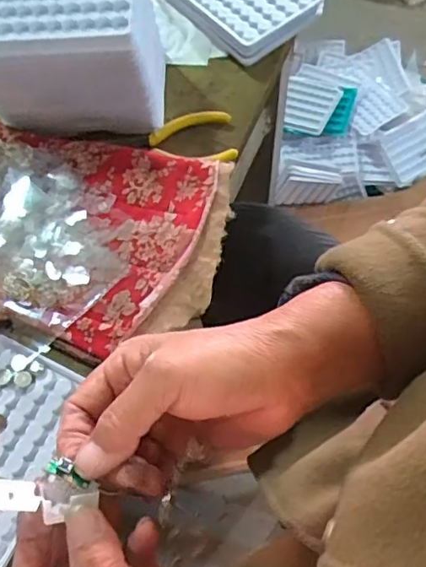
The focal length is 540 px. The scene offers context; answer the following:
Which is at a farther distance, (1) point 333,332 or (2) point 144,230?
(2) point 144,230

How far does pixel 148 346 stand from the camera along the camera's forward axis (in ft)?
0.88

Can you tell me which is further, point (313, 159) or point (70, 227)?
point (313, 159)

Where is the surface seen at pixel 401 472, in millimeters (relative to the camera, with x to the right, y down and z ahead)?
(72, 72, 200)

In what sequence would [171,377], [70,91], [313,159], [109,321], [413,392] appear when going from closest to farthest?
[171,377] < [413,392] < [109,321] < [70,91] < [313,159]

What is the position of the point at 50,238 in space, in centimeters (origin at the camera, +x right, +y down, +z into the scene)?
(-12.1, -3.3, 40.3)

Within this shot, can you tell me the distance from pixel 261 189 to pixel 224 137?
0.997 ft

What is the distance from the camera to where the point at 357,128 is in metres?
0.91

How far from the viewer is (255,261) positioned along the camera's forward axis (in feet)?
1.56

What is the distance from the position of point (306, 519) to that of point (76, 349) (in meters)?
0.20

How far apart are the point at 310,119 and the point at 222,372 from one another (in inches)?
29.80

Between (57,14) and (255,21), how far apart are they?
0.18 m

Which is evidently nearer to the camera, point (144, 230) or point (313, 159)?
point (144, 230)

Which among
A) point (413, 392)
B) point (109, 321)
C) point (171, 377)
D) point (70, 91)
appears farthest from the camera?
point (70, 91)

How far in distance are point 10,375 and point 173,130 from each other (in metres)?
0.24

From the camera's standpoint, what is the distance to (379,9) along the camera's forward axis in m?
1.59

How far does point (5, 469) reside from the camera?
1.107 feet

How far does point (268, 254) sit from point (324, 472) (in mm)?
192

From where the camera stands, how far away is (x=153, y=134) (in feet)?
1.49

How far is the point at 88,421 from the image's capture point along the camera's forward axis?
264 mm

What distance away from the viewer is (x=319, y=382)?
10.40 inches

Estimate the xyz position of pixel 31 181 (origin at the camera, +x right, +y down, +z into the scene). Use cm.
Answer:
(-13.8, -7.7, 41.6)

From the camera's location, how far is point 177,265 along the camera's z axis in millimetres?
390
